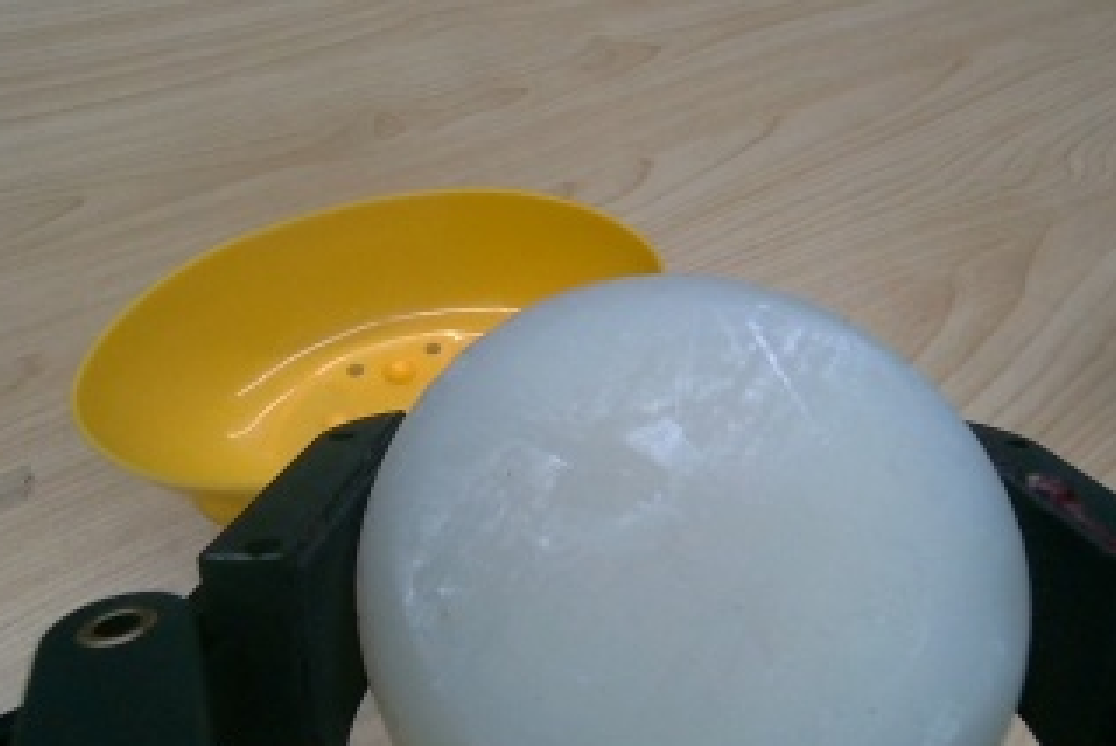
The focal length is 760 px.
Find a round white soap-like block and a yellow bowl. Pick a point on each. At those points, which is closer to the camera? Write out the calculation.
Round white soap-like block: pixel (697, 579), depth ≈ 6.6 cm
Yellow bowl: pixel (295, 337), depth ≈ 18.4 cm
Comparison: 6.6 < 18.4
Closer: round white soap-like block
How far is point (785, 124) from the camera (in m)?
0.308
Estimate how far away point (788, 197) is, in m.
0.283
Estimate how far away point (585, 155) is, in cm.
28.5
